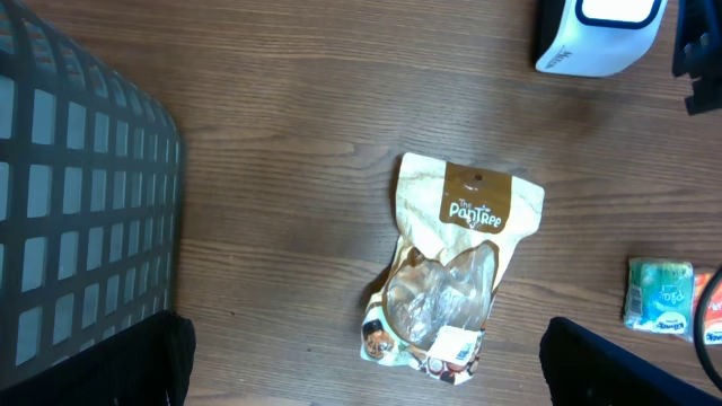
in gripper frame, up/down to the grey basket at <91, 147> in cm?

up by 0.6 cm

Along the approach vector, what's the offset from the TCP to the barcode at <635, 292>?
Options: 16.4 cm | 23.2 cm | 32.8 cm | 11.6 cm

23.2 cm

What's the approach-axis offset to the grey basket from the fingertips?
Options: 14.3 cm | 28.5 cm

14.3 cm

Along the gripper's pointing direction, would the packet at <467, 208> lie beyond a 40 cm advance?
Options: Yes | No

No

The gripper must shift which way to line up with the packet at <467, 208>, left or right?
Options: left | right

right

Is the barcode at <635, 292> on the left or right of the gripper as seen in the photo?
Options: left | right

right

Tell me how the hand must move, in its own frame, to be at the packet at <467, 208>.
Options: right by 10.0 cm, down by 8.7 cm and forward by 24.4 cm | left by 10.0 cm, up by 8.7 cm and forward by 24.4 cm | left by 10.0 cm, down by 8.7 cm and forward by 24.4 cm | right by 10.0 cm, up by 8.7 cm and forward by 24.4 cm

right by 10.0 cm, down by 8.7 cm and forward by 24.4 cm

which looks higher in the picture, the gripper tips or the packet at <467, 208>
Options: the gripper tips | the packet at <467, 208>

the packet at <467, 208>

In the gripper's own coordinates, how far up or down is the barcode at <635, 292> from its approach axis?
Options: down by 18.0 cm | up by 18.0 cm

down by 18.0 cm

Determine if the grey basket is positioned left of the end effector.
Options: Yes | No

Yes

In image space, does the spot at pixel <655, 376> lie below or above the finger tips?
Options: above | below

below

